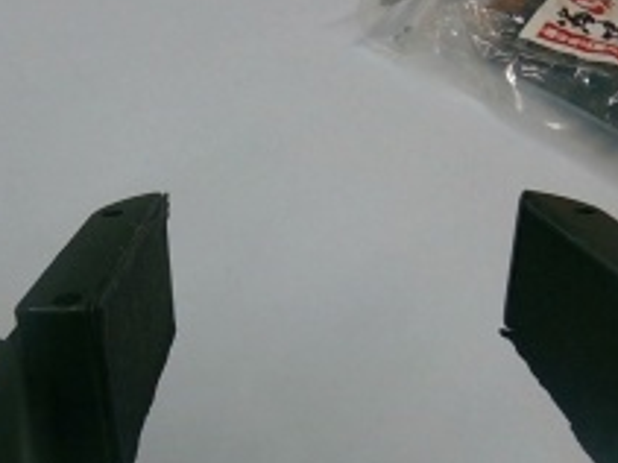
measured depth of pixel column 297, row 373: 175 mm.
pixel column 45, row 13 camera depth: 267 mm.
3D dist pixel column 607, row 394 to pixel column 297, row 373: 103 mm.
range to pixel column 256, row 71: 268 mm.
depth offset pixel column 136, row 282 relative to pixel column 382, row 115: -178 mm.
